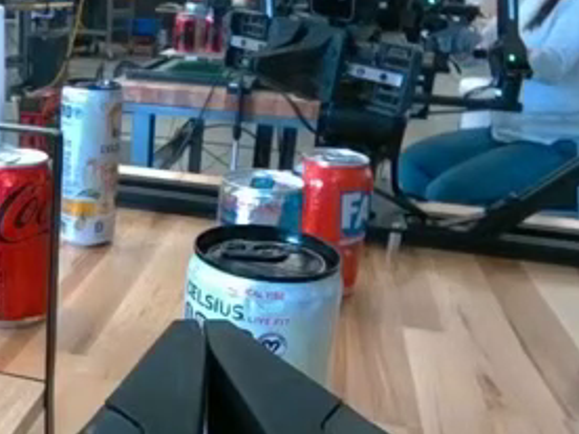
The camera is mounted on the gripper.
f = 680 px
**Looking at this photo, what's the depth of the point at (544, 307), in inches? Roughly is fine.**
26 in

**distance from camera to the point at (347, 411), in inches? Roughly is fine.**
3 in

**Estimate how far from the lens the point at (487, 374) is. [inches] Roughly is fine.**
20 in

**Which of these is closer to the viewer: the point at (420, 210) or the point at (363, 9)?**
the point at (363, 9)

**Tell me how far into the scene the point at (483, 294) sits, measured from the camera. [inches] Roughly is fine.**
26 in

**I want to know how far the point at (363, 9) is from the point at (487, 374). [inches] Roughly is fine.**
12 in

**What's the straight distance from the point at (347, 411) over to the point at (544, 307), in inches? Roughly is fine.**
24 in

